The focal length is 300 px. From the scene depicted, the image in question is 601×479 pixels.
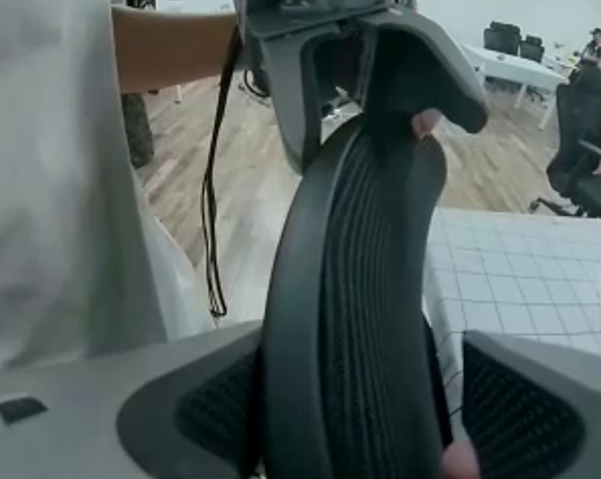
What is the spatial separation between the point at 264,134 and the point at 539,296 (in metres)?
2.530

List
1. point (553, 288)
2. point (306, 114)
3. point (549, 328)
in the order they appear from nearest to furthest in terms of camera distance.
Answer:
1. point (306, 114)
2. point (549, 328)
3. point (553, 288)

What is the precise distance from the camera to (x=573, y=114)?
52.53 inches

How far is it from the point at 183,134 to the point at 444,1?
517.9 centimetres

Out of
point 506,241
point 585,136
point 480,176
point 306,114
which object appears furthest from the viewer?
point 480,176

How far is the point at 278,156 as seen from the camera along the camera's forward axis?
2413mm

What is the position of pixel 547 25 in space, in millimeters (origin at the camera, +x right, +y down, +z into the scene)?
(4716, -4099, 3682)

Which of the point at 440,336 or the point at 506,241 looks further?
the point at 506,241

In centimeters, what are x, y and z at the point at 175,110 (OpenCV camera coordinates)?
(-134.4, -126.8, 295.7)

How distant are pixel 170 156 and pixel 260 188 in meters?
0.839

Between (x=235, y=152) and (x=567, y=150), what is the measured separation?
2.470m

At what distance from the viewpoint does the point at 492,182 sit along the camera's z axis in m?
2.212

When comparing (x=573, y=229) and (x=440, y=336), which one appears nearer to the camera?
(x=440, y=336)

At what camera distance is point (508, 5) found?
3.700 meters

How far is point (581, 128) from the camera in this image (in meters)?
1.343

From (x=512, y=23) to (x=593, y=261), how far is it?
622.2 cm

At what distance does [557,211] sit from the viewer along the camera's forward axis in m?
1.795

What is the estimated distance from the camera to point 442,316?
545 mm

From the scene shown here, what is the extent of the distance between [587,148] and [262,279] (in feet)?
6.499

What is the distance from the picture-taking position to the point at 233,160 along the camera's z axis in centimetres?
233.8

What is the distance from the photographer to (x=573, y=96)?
1300 millimetres

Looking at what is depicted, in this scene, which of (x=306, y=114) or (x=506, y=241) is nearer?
(x=306, y=114)

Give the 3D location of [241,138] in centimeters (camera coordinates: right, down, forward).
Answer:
(-53.3, -85.8, 258.5)
